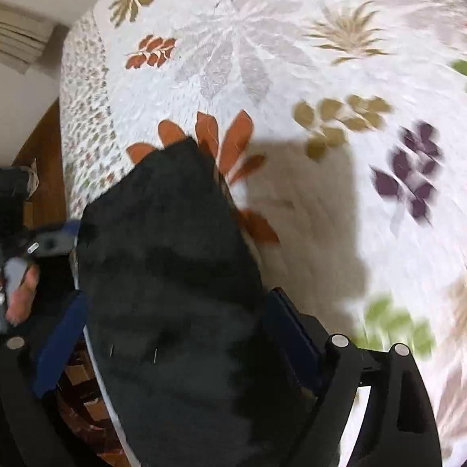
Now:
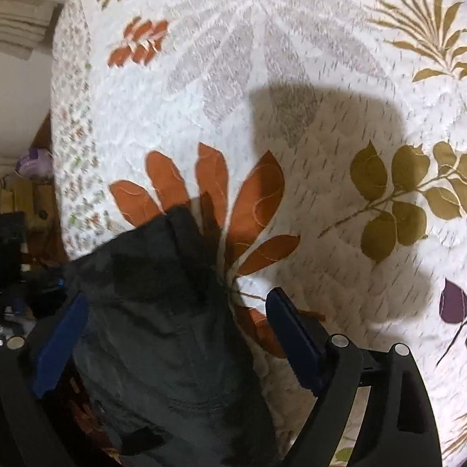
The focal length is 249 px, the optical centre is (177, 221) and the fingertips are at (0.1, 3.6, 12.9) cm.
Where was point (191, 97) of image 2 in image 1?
[192, 85]
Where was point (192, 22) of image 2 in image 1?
[192, 40]
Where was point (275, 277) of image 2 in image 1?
[253, 181]
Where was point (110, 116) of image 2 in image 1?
[128, 102]
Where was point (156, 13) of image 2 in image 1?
[166, 32]
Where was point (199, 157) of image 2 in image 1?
[197, 120]
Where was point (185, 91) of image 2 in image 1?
[188, 81]
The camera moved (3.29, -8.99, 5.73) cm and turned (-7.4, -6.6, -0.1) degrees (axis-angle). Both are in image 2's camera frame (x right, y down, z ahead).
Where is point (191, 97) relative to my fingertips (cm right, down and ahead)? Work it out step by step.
In image 1: (192, 85)
Lens distortion: too large to triangulate
Depth: about 15.8 cm
Right of the camera: about 1.0 cm
Down from the camera: about -8.7 cm
Offset = (right, down, depth) - fingertips = (1.0, -8.7, 15.8) - (0.1, 3.6, 12.9) = (0.9, -12.3, 2.9) cm
Would the fingertips close on that exact spot? no
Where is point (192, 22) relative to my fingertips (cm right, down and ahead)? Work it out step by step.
In image 1: (192, 40)
Lens distortion: too large to triangulate
Depth: about 15.1 cm
Right of the camera: about 1.2 cm
Down from the camera: about -16.0 cm
Offset = (right, down, depth) - fingertips = (1.2, -16.0, 15.1) - (0.1, 3.6, 12.9) = (1.1, -19.6, 2.2) cm
Would the fingertips close on that exact spot? no
